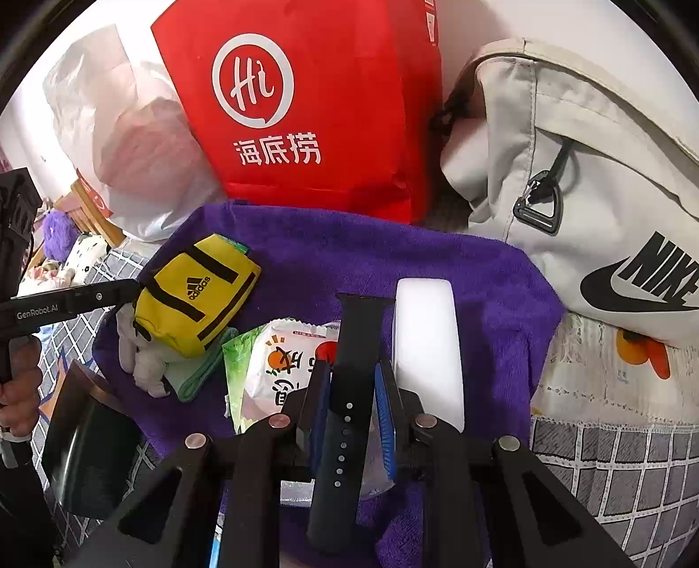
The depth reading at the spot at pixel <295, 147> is 19.4 cm.
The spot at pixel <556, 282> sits 15.0 cm from the camera.
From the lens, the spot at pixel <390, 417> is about 7.9 cm away.
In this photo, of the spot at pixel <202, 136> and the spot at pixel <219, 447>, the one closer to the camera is the spot at pixel <219, 447>.
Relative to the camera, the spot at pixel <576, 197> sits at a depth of 11.8 cm.
